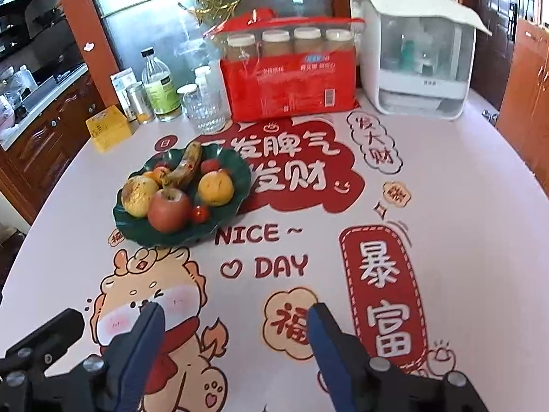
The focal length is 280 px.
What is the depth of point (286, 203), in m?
0.432
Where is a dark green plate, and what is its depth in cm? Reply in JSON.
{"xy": [137, 229], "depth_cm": 44.0}
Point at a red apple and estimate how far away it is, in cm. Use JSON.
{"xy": [168, 214], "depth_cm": 39.5}
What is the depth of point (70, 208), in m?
0.542
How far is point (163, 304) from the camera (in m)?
0.363
